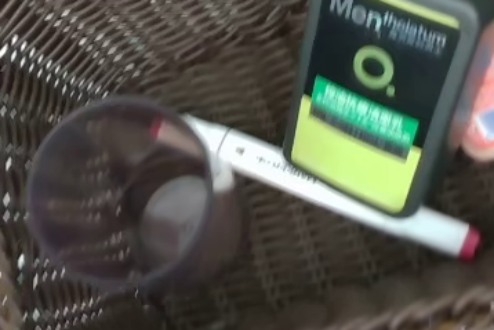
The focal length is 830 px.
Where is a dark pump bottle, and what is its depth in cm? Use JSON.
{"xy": [407, 13], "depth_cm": 28.8}
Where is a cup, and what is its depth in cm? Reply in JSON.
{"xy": [134, 209], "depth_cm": 40.0}
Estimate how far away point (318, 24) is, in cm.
31.4
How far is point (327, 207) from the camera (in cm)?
37.2
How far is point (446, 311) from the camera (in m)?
0.27
